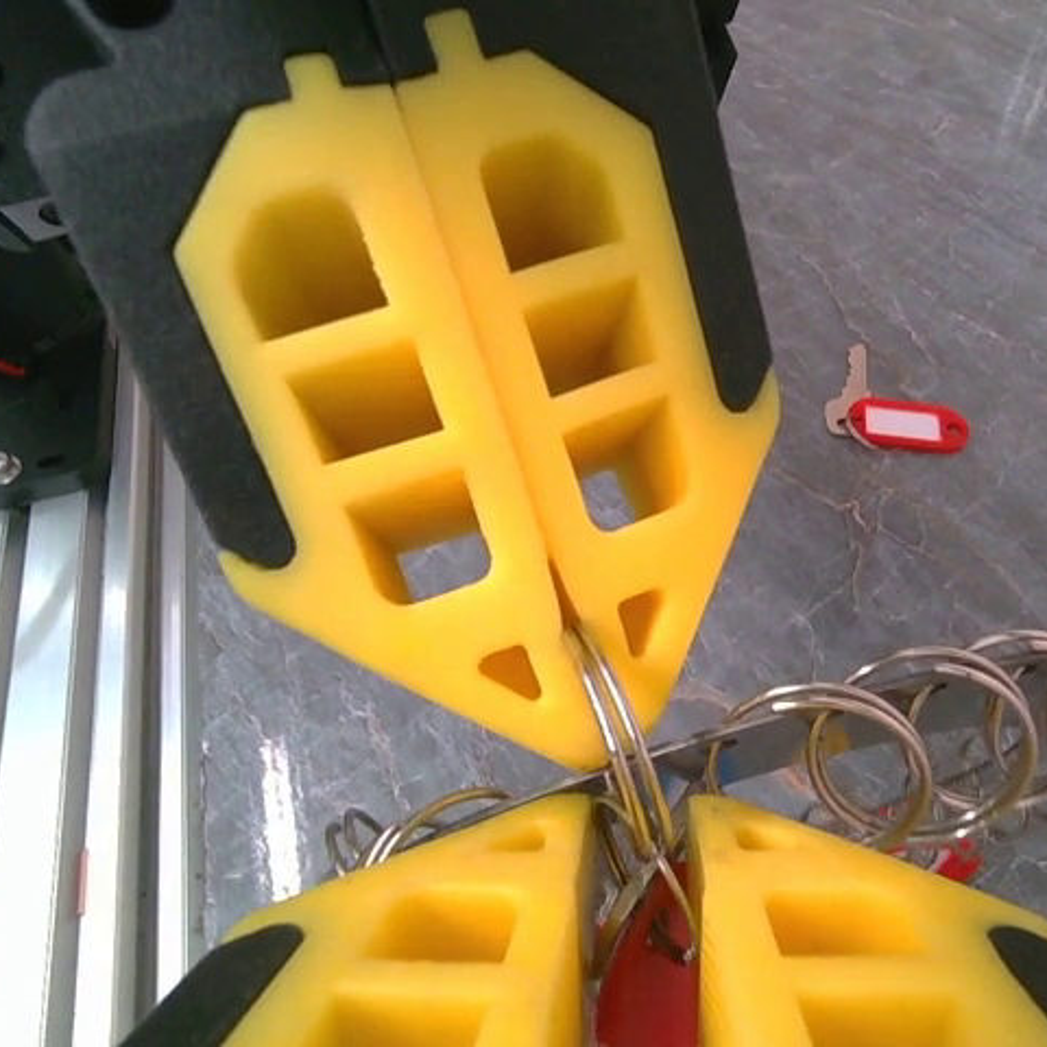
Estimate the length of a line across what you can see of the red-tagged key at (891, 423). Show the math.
Physical size ≈ 4.9 cm
Endpoints: (847, 419), (966, 432)
Apparent size = √((966 - 847)² + (432 - 419)²) = 120 px
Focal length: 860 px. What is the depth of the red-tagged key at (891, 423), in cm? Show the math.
Distance = focal length × physical size / apparent size = 860 × 4.9 / 120 = 35.1 cm
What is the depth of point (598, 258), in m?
0.08
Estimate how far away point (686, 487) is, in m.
0.08
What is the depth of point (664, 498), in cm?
9.0
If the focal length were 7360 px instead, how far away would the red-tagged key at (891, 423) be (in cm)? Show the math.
Distance = focal length × physical size / apparent size = 7360 × 4.9 / 120 = 300.5 cm
